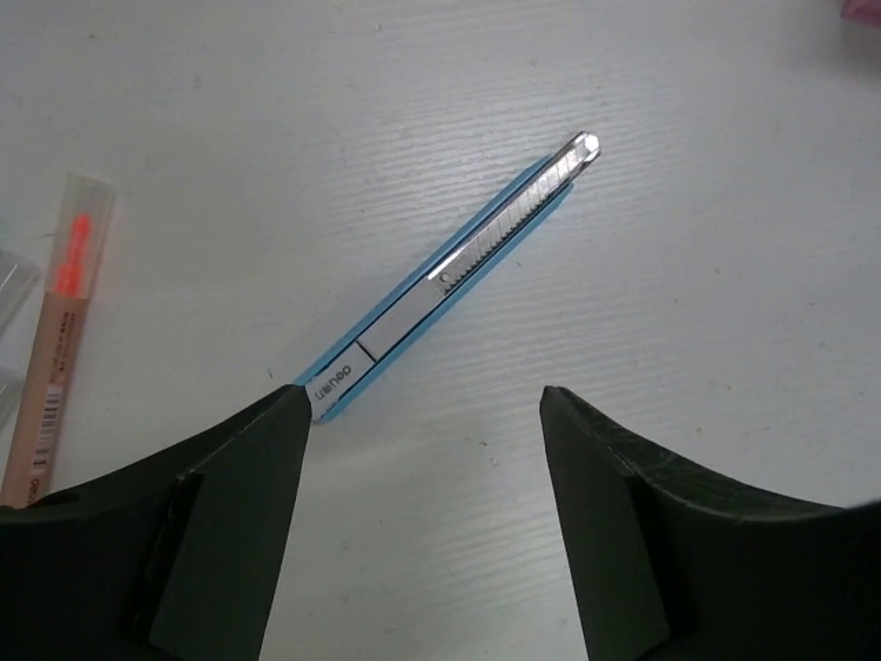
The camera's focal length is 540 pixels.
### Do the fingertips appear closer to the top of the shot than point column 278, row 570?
yes

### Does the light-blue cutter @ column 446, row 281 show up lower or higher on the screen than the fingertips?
higher

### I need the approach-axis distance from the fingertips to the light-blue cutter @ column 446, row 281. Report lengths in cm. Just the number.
5.4

